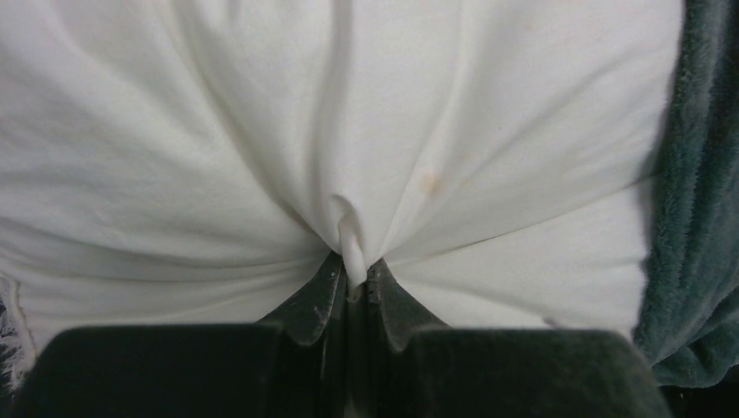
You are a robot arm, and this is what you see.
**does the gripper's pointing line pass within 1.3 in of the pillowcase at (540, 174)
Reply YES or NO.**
NO

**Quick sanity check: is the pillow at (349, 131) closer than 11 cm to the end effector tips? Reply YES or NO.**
YES

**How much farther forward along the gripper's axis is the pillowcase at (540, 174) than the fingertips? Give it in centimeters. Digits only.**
2.5

